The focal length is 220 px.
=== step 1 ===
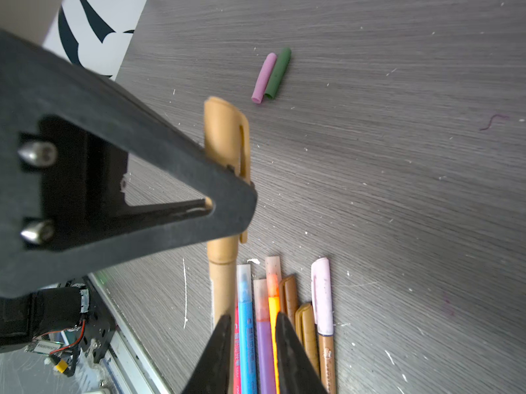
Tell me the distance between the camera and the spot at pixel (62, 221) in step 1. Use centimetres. approx. 6.9 cm
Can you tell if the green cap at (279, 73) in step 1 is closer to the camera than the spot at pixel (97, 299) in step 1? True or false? true
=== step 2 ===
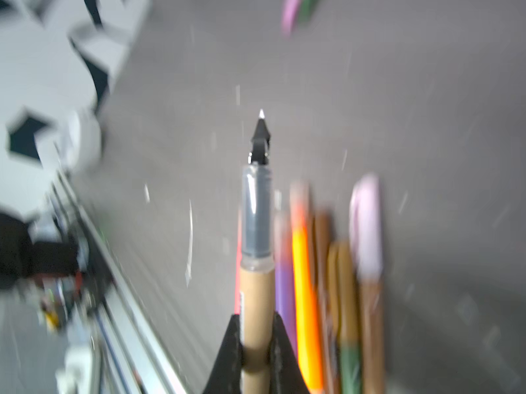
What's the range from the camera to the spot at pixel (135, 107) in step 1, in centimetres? approx. 6.4 cm
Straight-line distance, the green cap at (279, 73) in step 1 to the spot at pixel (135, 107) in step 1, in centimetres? approx. 23.8 cm
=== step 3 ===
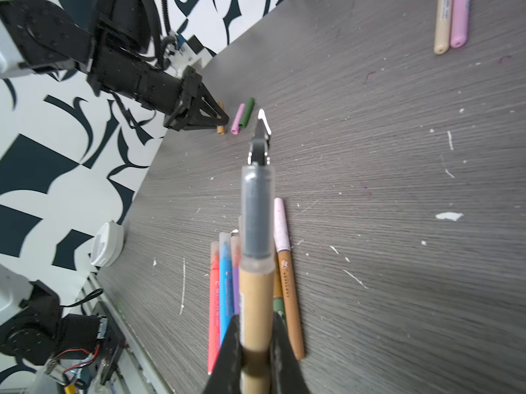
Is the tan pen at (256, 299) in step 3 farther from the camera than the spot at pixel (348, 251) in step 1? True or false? false
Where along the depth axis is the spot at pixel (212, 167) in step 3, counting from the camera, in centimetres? approx. 40.1 cm
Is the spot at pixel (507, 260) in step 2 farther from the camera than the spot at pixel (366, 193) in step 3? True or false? false
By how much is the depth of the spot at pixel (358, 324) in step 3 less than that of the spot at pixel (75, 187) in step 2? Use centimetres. 32.1 cm
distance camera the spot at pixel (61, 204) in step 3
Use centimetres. approx. 59.3 cm
